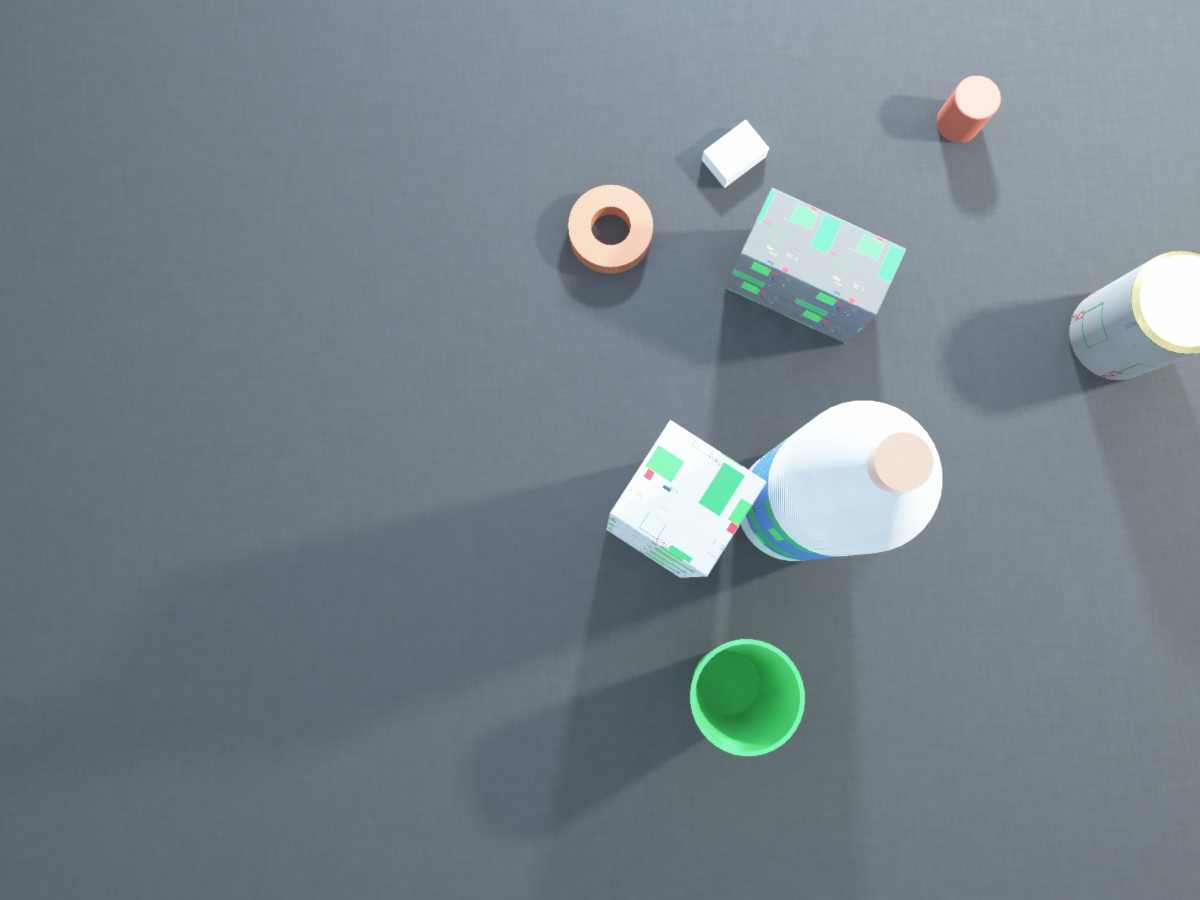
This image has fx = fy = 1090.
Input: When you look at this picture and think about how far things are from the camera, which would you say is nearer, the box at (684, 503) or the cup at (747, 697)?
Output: The box
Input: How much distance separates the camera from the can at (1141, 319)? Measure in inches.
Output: 30.1 inches
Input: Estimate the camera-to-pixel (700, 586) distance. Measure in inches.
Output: 33.4 inches
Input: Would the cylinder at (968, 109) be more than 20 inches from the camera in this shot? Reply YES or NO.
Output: YES
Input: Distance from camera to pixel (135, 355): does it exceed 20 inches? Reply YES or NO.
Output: YES
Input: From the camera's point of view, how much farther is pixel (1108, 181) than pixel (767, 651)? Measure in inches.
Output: 5.4 inches
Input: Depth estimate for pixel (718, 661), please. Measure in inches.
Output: 33.0 inches
